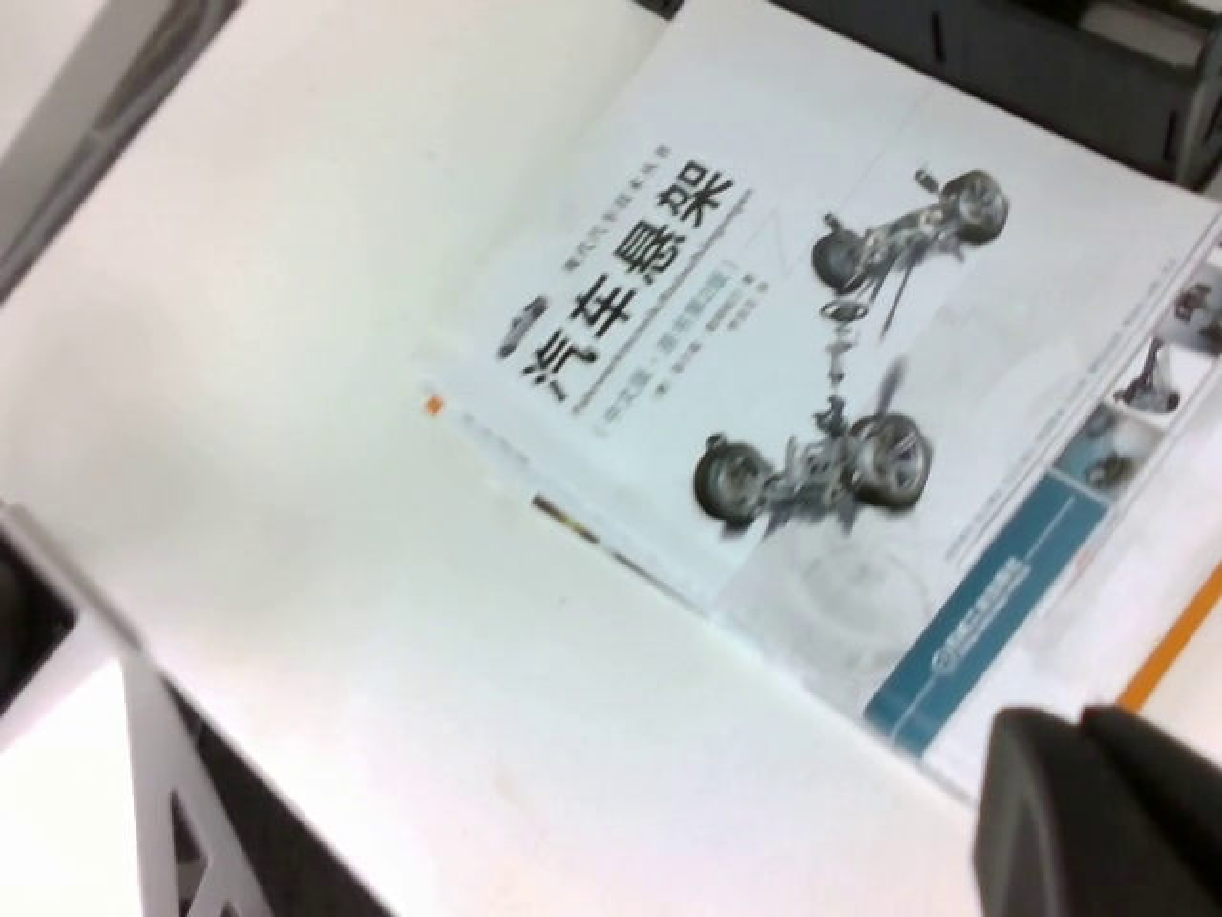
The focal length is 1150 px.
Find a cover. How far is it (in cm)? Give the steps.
Pixel: (854, 352)
Endpoints: (583, 147), (1199, 579)
Apparent size = √((1199 − 583)² + (579 − 147)²) = 752 px
Physical size ≈ 26.1 cm
Depth = focal length × physical size ÷ apparent size = 1150 × 26.1 ÷ 752 = 39.9 cm
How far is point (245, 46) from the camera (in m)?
0.57
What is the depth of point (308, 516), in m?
0.48
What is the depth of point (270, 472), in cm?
49.3
